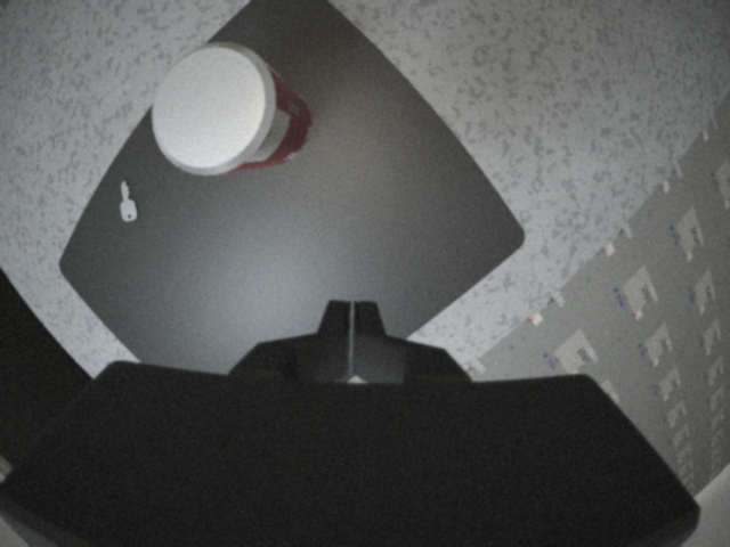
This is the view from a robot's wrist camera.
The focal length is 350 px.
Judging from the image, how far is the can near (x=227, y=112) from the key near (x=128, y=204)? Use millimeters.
202

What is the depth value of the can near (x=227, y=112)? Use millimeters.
135

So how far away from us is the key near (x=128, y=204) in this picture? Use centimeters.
26.2

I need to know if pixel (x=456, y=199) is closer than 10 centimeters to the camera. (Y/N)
N

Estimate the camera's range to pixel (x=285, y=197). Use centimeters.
26.8

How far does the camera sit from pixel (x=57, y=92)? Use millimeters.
222

